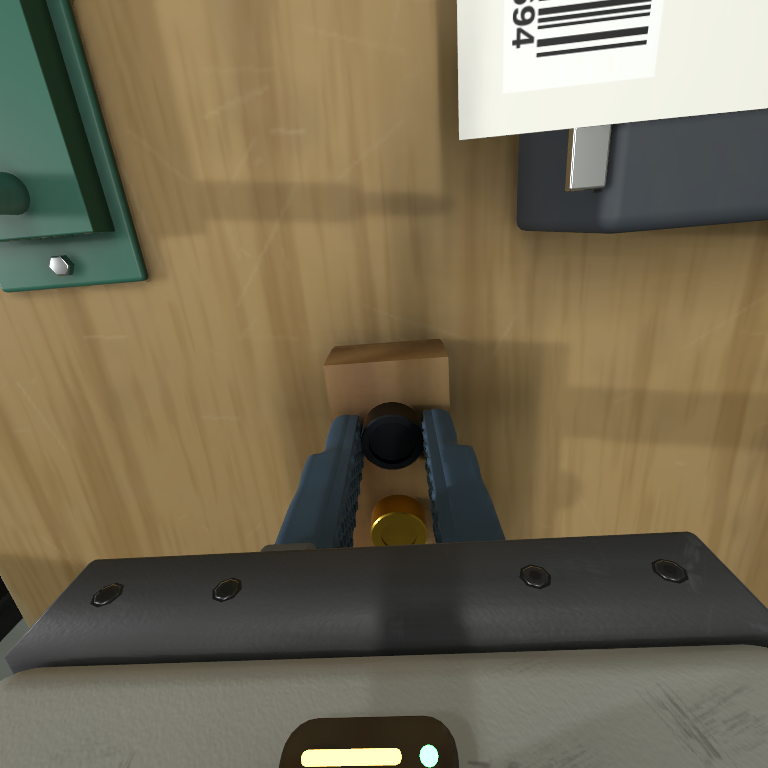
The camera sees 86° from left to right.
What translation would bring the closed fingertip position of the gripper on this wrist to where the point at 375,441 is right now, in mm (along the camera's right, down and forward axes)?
(-7, 2, -6)

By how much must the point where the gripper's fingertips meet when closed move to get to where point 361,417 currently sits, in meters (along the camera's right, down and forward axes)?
(-0.012, -0.007, 0.001)

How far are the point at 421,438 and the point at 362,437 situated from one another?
0.022 meters

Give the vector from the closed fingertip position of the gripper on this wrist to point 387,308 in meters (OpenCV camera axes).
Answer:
(-0.002, -0.053, 0.013)

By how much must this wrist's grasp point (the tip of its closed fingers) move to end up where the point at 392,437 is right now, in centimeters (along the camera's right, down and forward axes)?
(0.0, 0.1, -0.6)

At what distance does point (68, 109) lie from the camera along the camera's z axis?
14.3cm

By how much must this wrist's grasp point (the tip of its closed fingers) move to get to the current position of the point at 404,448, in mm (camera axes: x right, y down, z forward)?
(5, 5, -5)

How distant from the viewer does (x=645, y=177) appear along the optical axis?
3.49 inches

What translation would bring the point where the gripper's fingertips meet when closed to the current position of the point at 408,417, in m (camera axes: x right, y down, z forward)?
(0.006, -0.008, -0.011)

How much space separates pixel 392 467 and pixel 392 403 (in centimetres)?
2.5

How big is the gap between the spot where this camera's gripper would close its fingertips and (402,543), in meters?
0.049

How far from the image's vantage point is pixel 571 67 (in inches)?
3.21

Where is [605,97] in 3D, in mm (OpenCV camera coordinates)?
(45, -59, 83)

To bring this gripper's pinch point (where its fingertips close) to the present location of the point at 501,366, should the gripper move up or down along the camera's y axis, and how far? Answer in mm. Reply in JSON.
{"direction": "up", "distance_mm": 28}

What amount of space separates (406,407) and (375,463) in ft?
0.081

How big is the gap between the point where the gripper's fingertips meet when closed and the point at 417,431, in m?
0.014

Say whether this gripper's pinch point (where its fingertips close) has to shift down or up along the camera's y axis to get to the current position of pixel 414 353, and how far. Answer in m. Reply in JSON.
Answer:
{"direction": "up", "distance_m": 0.032}

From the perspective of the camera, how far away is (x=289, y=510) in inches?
4.18

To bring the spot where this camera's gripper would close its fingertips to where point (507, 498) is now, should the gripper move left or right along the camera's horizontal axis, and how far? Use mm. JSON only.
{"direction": "right", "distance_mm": 60}

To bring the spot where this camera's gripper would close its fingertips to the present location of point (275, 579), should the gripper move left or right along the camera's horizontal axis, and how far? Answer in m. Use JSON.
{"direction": "left", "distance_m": 0.022}
